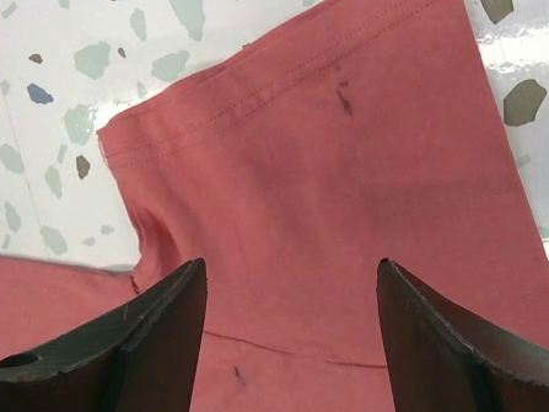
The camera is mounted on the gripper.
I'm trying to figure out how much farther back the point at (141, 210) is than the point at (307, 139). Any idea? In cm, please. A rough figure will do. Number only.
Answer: 4
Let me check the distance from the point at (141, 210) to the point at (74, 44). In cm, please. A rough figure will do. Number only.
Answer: 9
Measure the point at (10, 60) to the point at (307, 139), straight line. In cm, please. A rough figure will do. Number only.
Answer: 16
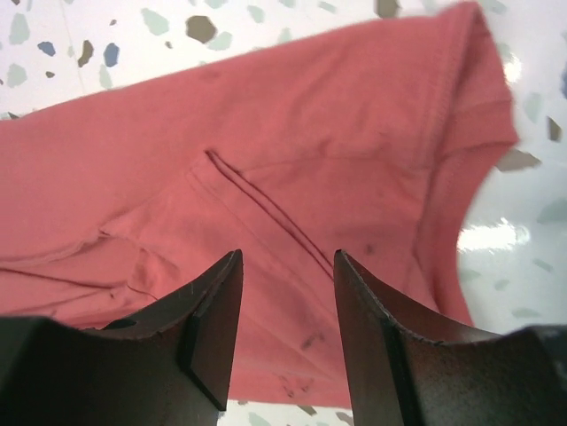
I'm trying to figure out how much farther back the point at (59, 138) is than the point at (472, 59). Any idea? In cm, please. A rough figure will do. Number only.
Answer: 9
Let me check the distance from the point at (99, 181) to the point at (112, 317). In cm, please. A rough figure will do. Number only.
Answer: 11
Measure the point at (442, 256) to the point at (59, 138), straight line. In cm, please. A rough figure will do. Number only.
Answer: 29
